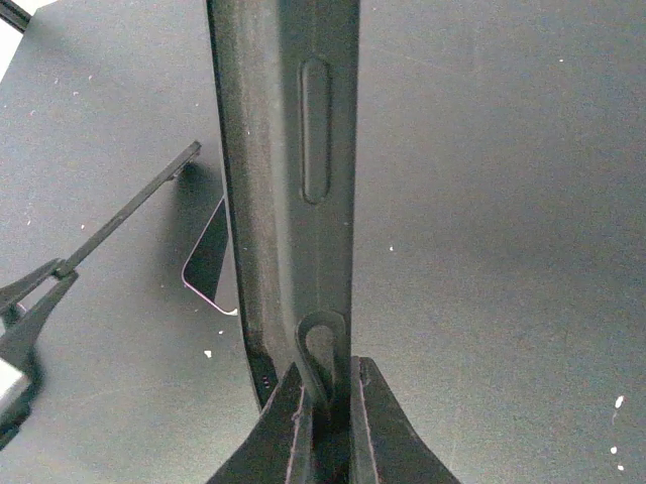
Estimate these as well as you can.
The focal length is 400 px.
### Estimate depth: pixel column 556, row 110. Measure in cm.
23.4 centimetres

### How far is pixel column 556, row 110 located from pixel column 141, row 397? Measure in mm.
351 millimetres

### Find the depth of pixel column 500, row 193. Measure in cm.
23.3 centimetres

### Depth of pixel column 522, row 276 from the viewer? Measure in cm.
21.4 centimetres

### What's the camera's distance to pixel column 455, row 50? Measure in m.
0.278 metres

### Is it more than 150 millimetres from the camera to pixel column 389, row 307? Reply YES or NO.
YES

